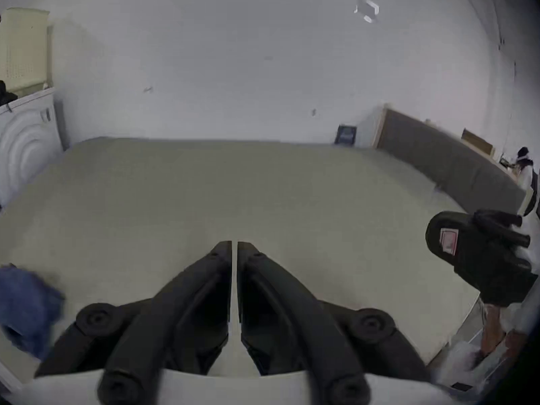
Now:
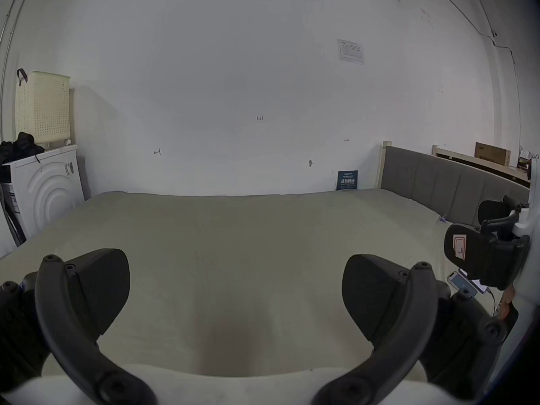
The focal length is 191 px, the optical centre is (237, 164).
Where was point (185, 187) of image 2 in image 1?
[177, 129]
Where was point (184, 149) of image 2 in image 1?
[178, 86]
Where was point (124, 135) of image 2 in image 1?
[109, 72]
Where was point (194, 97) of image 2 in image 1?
[193, 29]
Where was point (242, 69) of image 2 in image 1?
[250, 5]
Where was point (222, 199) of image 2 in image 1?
[219, 142]
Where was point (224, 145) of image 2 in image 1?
[224, 83]
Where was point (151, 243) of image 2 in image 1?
[145, 192]
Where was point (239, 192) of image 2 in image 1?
[236, 136]
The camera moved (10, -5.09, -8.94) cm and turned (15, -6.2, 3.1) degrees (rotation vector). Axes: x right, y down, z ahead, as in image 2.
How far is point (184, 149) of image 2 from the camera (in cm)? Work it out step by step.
In image 1: (178, 86)
Lens distortion: too large to triangulate
Depth by eye: about 113.5 cm
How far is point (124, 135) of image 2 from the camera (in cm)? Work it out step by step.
In image 1: (109, 72)
Lens distortion: too large to triangulate
Depth by eye: about 110.3 cm
